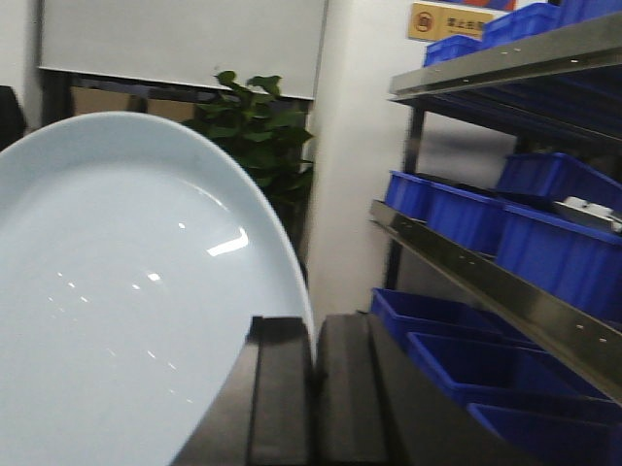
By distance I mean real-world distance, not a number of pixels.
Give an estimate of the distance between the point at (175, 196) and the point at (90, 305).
5.2cm

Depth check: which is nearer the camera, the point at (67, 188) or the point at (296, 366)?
the point at (296, 366)

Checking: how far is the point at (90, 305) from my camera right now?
18.3cm

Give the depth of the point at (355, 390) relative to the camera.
8.2cm

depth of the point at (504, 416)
124.0cm

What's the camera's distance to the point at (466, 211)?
130.2cm

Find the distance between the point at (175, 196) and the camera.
18.5cm

